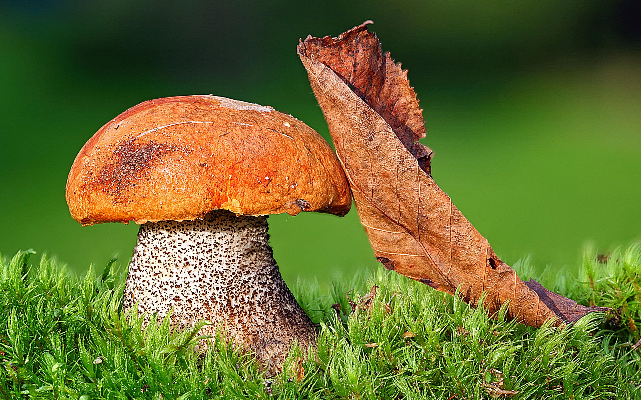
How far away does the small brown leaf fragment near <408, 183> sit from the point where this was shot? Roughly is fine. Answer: Estimated at 154 mm.
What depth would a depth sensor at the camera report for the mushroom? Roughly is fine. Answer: I'd estimate 150 mm.
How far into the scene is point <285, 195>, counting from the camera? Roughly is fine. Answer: It's about 154 mm away.
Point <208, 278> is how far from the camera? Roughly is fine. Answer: The depth is 168 mm.
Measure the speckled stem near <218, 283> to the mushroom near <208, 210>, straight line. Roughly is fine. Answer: Somewhere around 24 mm.
